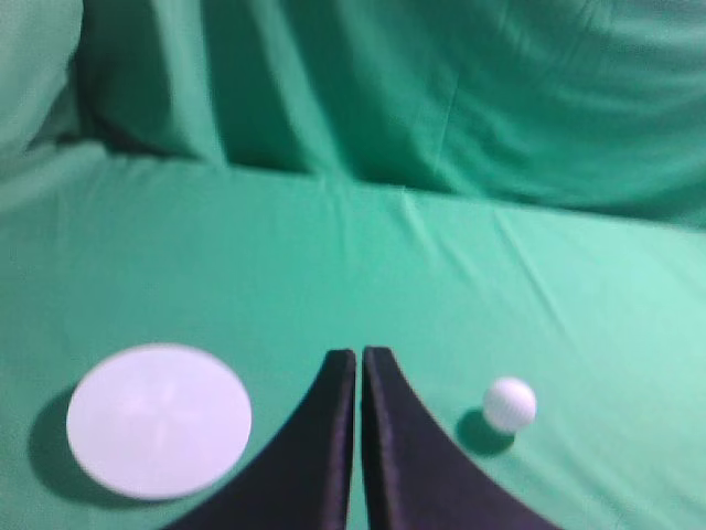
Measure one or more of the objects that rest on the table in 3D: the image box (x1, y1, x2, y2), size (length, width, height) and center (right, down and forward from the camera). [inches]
1. white ball: [483, 378, 537, 434], [1.4, 1.1, 1.5], [4.6, 4.5, 16.6] in

